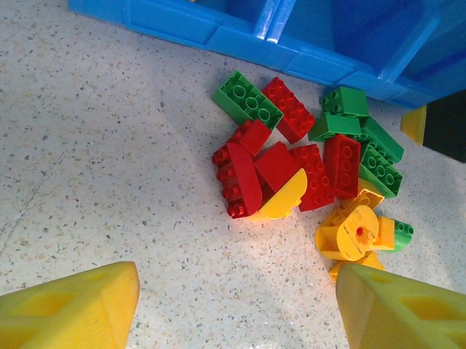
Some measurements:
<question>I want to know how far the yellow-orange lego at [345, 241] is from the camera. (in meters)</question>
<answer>approximately 0.266 m</answer>
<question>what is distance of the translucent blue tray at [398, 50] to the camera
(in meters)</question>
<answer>approximately 0.288 m</answer>
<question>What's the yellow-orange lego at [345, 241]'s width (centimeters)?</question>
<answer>approximately 3.9 cm</answer>
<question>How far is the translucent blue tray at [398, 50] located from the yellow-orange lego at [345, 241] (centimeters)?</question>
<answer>approximately 20.3 cm</answer>
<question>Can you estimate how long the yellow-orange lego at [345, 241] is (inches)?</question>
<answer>approximately 2.6 in</answer>
